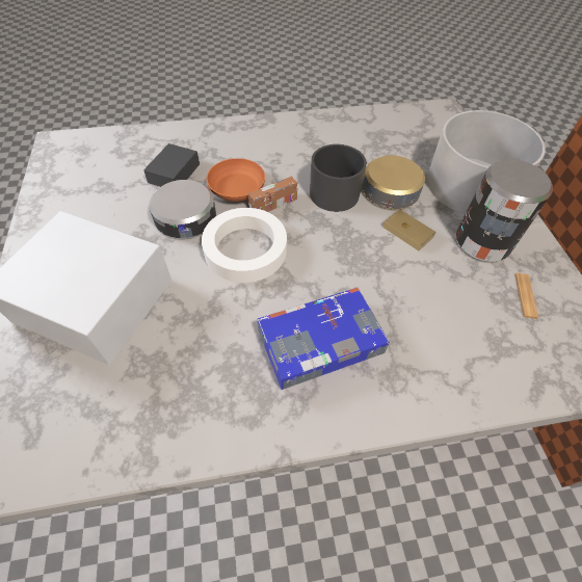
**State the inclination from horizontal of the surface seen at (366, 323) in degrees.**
0 degrees.

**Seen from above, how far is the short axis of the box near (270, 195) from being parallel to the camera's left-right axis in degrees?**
56 degrees.

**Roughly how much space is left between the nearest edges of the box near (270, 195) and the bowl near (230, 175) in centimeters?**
0.5 cm.

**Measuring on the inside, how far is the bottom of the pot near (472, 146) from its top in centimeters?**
7.8 cm.

